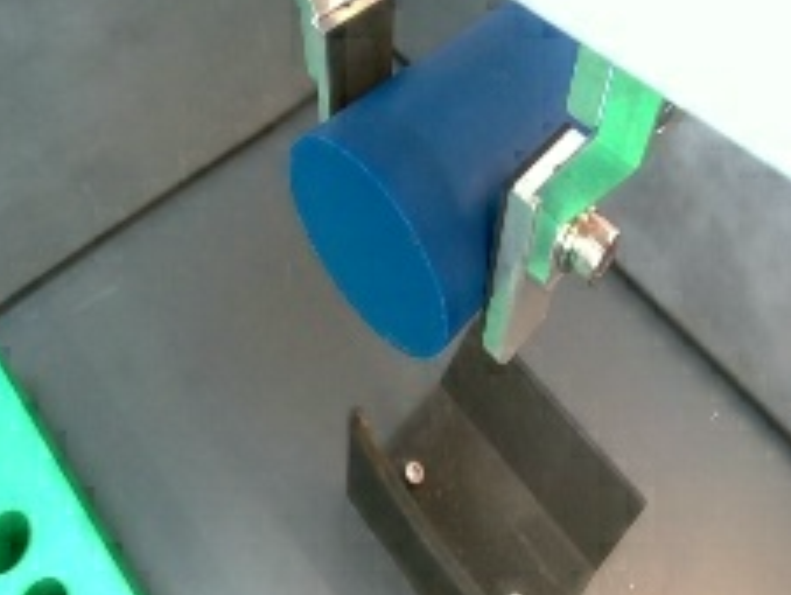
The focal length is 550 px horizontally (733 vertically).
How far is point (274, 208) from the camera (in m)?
0.393
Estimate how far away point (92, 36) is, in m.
0.345
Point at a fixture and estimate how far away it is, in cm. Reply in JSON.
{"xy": [495, 537], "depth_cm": 30.3}
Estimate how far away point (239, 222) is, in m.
0.385
